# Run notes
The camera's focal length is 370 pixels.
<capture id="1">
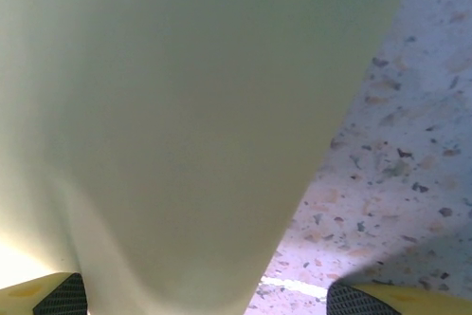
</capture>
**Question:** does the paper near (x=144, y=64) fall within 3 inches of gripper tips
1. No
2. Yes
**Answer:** 2

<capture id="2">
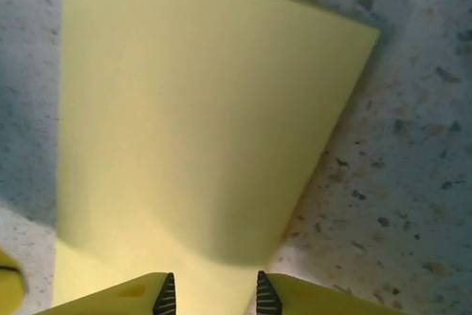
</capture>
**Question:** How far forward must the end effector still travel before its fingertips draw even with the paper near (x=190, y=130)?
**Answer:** 1.3 inches.

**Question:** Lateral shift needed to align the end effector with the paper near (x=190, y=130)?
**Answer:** Left: 0.3 inches.

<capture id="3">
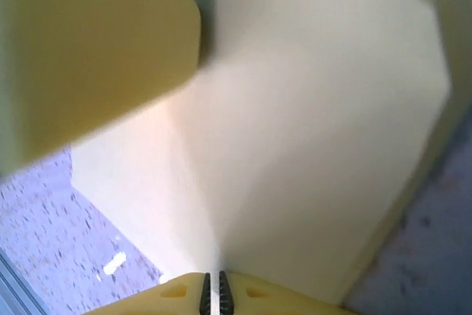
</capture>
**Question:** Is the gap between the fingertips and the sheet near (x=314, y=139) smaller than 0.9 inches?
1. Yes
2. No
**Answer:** 2

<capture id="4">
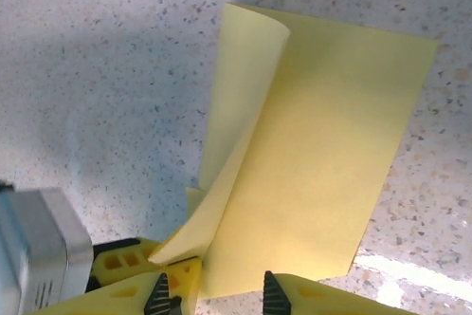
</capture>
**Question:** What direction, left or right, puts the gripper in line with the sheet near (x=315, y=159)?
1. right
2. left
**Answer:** 1

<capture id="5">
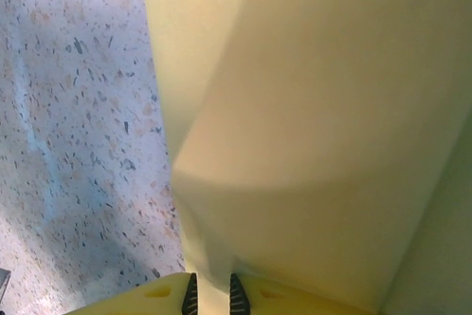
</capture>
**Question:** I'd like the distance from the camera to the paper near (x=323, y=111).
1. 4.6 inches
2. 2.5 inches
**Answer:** 2

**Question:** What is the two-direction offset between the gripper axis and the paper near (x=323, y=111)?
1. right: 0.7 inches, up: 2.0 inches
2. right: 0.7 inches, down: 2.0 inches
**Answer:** 1

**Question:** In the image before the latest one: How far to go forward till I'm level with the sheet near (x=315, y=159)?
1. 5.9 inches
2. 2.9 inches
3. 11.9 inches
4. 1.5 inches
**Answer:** 2

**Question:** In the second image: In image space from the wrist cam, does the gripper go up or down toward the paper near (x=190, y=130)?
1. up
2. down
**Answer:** 1

